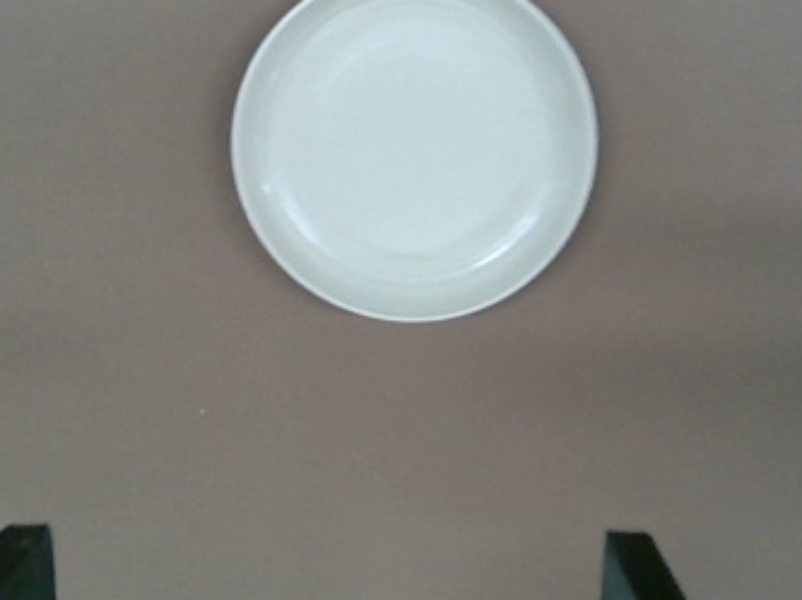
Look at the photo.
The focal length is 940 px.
> Quick check: fingertips to the plate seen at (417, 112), along the approach axis, how far (metres)?
0.372 m ahead.
> Please give the horizontal and the vertical move that line up the jaws with the plate. Report lengths in metres.
About 0.025 m right and 0.074 m up.
